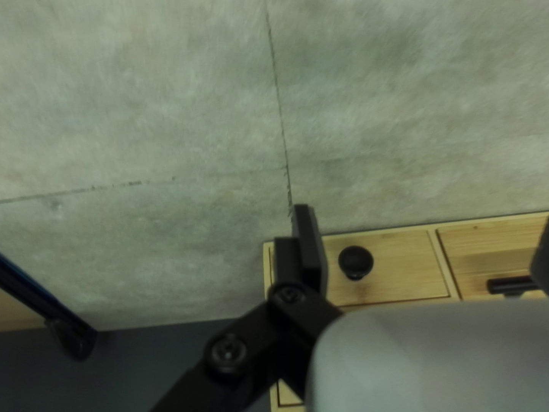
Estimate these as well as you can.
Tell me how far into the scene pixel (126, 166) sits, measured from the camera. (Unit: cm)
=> 32 centimeters
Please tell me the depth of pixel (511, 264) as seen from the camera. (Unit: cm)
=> 37 centimeters
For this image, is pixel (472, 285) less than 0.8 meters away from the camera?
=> yes
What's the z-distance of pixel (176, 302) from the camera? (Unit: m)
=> 0.53 meters
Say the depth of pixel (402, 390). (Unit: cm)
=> 7 centimeters
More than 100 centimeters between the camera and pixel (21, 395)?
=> no
